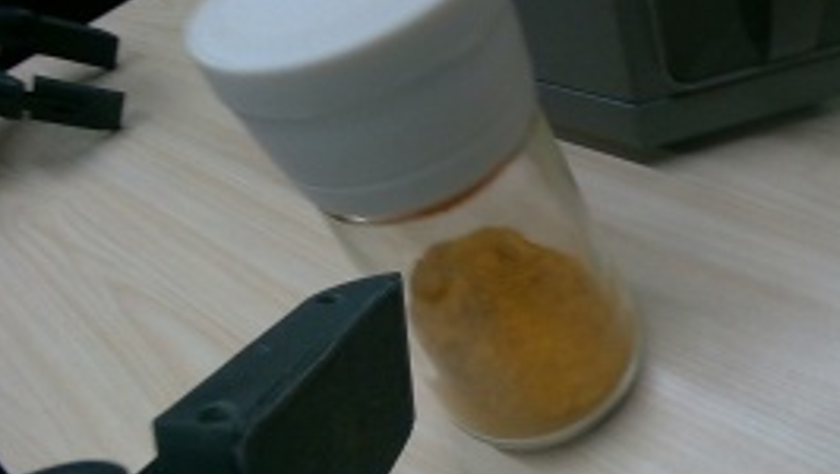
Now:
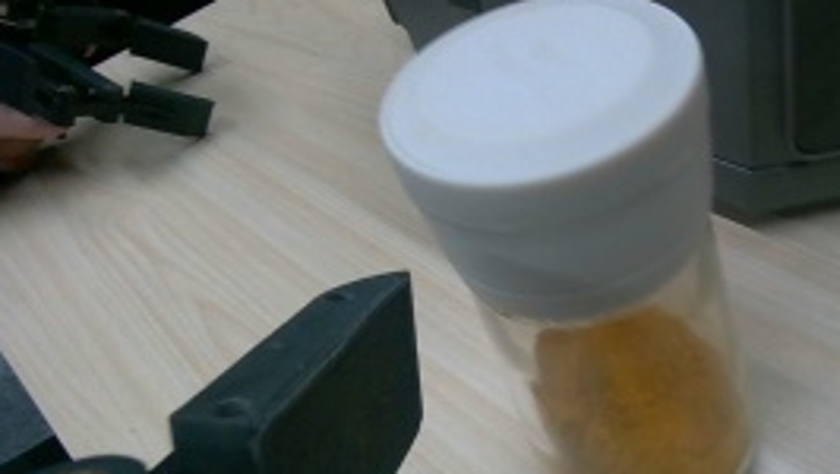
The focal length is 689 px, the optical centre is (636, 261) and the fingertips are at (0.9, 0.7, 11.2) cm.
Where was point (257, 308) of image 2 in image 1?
[173, 286]
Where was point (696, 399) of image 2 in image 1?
[573, 314]
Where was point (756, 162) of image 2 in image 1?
[637, 96]
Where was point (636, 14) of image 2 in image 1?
out of view
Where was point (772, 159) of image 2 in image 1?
[653, 92]
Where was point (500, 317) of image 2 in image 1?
[338, 223]
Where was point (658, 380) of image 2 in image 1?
[536, 299]
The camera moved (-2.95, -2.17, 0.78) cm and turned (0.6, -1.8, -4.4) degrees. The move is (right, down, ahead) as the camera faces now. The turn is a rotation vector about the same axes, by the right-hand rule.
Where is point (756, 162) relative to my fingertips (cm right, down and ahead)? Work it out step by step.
In image 1: (637, 96)
Lens distortion: small
Corrected for the turn = (637, 96) rotated by (-0.6, 1.8, 4.4) degrees = (671, 105)
Shift in x = 671 − 756 = -85 px
Pixels from centre = 671 − 636 = 35 px
Depth = (focal length × move right − pixels from centre × move ahead) / shift = (689 × (-2.95) − 35 × 0.78) / (-85) = (-2032.55 − 27.3) / (-85) = -2059.85 / (-85) = 24.2 cm
Right of the camera = (x − centre x) × depth / focal length = (756 − 636) × 24.2 / 689 = 4.2 cm
Down from the camera = (y − centre y) × depth / focal length = (162 − 261) × 24.2 / 689 = -3.5 cm
Offset = (right, down, depth) − fingertips = (4.2, -3.5, 24.2) − (0.9, 0.7, 11.2) = (3.3, -4.2, 13.0) cm
Between the fingers? no
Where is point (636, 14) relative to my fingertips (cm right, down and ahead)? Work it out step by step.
In image 1: out of view, so can't triangulate
Depth by eye ≈ 12.8 cm
Right of the camera = (x − centre x) × depth / focal length = (636 − 636) × 12.8 / 689 = 0.0 cm
Down from the camera = (y − centre y) × depth / focal length = (14 − 261) × 12.8 / 689 = -4.6 cm
Offset = (right, down, depth) − fingertips = (0.0, -4.6, 12.8) − (0.9, 0.7, 11.2) = (-0.9, -5.3, 1.6) cm
Between the fingers? no
